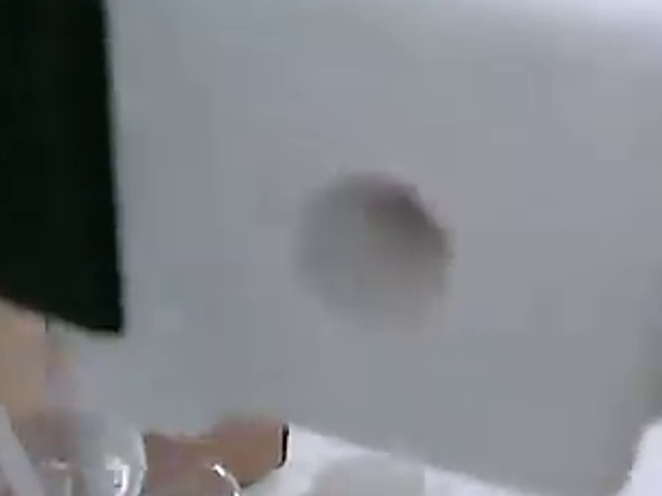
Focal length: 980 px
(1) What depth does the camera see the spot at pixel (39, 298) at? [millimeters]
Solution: 69 mm
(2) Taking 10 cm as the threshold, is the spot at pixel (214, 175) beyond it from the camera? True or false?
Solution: False
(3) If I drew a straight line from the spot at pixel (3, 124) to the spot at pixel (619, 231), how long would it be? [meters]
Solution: 0.04 m
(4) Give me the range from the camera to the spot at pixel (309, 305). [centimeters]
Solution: 6 cm
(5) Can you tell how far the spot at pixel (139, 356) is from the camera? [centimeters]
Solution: 7 cm
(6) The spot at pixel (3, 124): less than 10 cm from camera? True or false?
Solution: True
